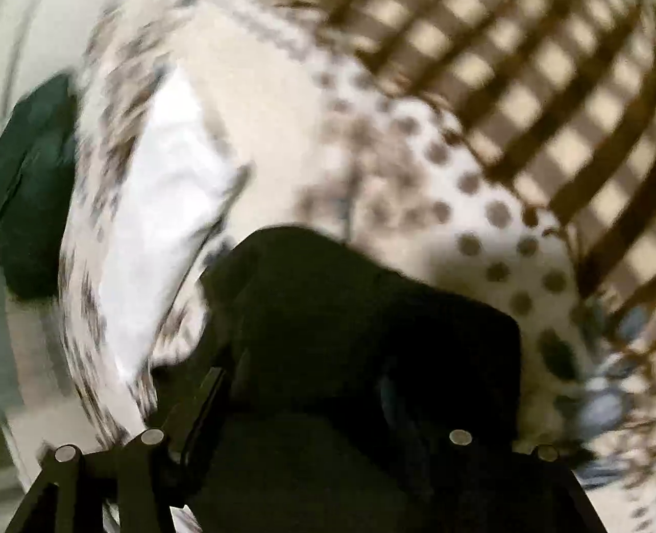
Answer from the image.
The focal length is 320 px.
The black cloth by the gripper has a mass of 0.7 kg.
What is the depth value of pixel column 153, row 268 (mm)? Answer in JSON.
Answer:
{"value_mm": 286}
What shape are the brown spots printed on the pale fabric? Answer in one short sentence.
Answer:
The brown spots are round.
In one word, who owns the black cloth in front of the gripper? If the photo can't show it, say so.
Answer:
Unknown
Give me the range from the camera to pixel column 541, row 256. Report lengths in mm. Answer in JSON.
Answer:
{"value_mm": 108}
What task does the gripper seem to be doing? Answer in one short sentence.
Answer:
It seems to be picking up or handling a piece of dark fabric.
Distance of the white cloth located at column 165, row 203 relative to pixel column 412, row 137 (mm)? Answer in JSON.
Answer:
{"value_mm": 225}
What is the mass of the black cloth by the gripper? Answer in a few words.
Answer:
0.7 kg
